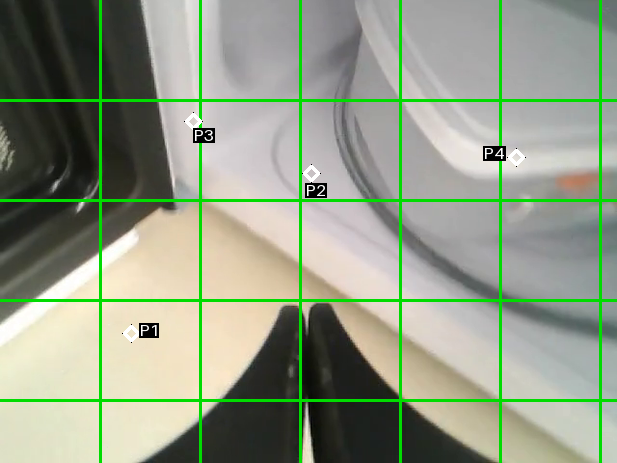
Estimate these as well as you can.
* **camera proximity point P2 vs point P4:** point P4
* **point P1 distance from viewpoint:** 0.23 metres
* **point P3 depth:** 0.23 metres
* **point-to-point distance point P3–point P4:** 0.14 metres
